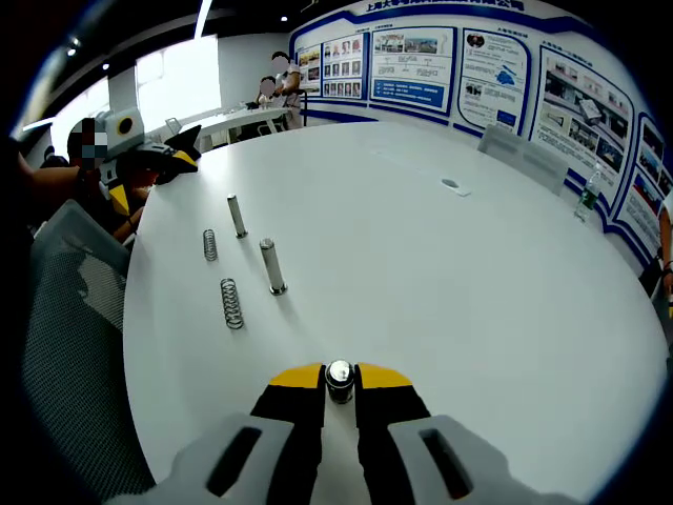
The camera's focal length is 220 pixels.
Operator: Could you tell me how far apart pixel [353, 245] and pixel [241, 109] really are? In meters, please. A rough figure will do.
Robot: 3.63
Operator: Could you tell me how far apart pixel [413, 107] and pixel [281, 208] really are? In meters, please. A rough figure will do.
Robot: 2.48
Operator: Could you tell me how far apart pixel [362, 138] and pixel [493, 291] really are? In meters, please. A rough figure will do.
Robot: 0.64
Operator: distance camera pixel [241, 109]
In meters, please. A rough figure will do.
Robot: 2.59
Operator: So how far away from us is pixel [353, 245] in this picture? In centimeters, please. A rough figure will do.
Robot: 25
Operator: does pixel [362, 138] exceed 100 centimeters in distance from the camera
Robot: no
